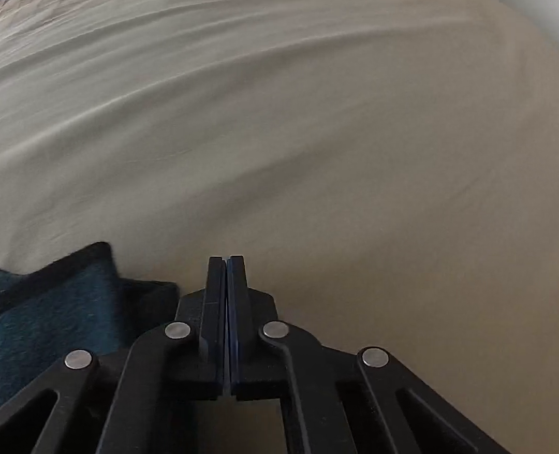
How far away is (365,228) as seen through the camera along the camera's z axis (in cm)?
16.5

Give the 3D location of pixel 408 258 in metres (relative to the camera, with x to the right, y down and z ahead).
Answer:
(0.066, 0.017, 0.156)

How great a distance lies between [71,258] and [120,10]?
0.39 meters

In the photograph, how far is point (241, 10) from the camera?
0.30 m

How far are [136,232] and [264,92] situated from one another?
0.13 m

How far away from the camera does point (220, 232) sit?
6.29 inches

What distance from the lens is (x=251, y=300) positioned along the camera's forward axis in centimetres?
10.0

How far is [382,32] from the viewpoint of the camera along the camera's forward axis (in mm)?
276

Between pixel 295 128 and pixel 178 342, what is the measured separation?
0.16m

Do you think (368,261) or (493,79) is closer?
(368,261)

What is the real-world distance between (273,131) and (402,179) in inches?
3.34

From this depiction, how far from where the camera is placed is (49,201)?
15.9 cm

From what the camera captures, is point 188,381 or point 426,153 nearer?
point 188,381

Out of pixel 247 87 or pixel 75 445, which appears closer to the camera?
pixel 75 445

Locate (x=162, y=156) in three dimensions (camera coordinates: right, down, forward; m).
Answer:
(-0.069, -0.041, 0.180)

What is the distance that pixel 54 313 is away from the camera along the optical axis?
0.386 ft

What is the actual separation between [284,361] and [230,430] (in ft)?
0.22

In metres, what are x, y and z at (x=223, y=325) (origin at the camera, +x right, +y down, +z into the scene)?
(-0.015, 0.029, 0.089)

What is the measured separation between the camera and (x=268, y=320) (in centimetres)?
9.3

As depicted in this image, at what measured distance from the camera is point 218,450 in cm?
10.8

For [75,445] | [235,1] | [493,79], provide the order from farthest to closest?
1. [235,1]
2. [493,79]
3. [75,445]

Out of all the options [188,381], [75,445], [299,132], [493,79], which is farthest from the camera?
[493,79]

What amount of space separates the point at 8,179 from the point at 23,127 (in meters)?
0.06
